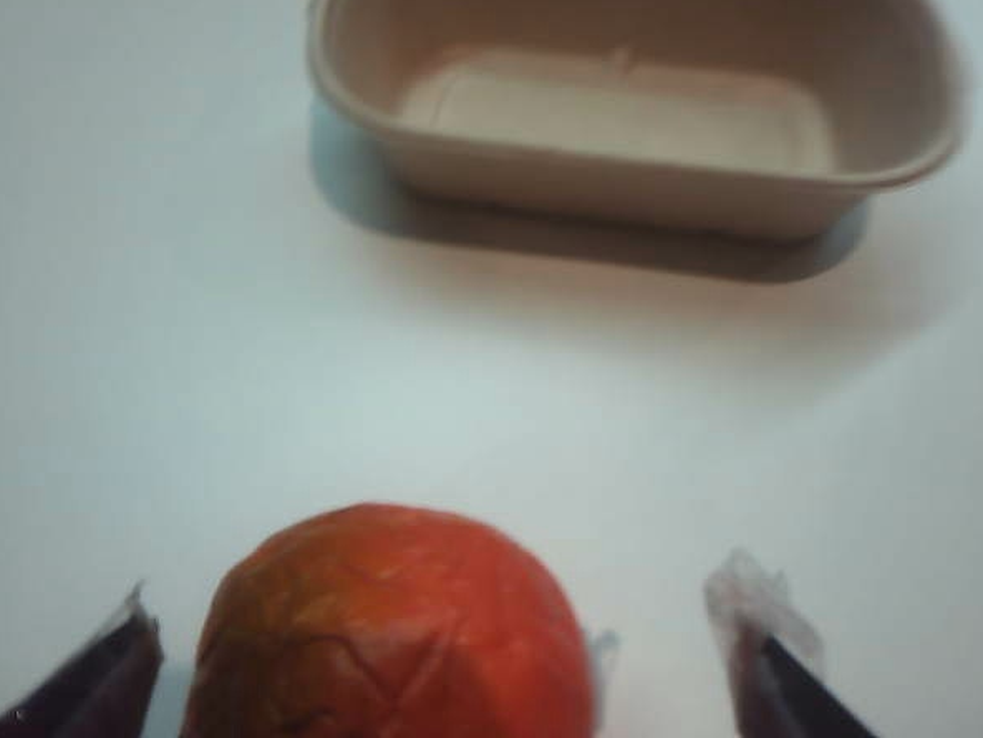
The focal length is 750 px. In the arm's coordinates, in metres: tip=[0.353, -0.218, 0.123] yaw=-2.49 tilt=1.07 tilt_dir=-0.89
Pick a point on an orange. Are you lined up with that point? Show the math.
Orange: pixel (375, 621)
Spot straight below the gripper: (454, 676)
Gap right in the picture ≈ -0.013 m
Gap up in the picture ≈ 0.008 m
Picture right, in the arm's axes = (cos(yaw), sin(yaw)) = (cos(-2.49), sin(-2.49)) = (-0.795, -0.606)
Picture up, in the arm's axes = (-sin(yaw), cos(yaw)) = (0.606, -0.795)
Move = gap right × picture right + gap up × picture up = -0.013 × (-0.795, -0.606) + 0.008 × (0.606, -0.795) = (0.015, 0.002) m
Target = tip + move = (0.353, -0.218) + (0.015, 0.002) = (0.368, -0.216) m
Length of the move = √(0.015² + 0.002²) = 0.015 m
Lined up (within 0.02 m)? 0.015 < 0.02, so yes
